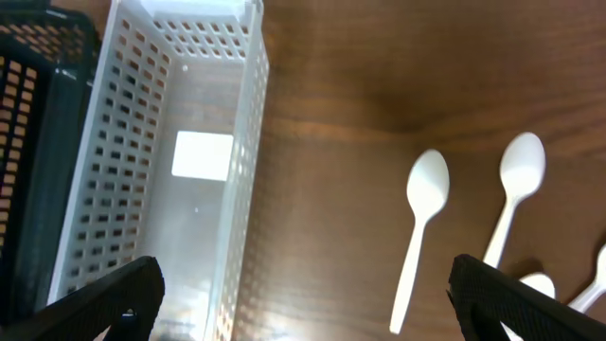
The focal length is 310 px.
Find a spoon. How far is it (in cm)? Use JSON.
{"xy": [428, 186], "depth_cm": 28.4}
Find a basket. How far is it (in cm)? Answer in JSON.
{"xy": [158, 205], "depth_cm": 30.7}
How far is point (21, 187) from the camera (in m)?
0.309
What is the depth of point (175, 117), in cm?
31.5
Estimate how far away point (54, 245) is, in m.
0.308
